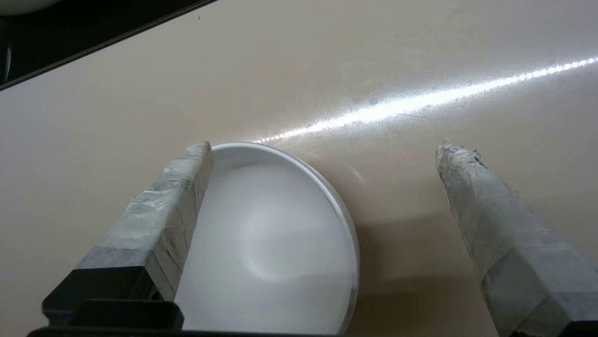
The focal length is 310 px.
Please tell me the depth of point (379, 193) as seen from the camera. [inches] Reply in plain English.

Looking through the camera, point (379, 193) is about 7.5 inches away.

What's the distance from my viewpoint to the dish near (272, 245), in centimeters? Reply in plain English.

Measured from the camera, the dish near (272, 245) is 20.1 centimeters away.

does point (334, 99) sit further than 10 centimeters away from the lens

Yes.

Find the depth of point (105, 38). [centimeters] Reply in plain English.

In camera coordinates, point (105, 38) has a depth of 25.5 centimeters.

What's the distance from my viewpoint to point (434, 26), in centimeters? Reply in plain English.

From the lens, point (434, 26) is about 18.1 centimeters away.

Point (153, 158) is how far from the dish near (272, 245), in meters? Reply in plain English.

The distance from the dish near (272, 245) to point (153, 158) is 0.122 meters.

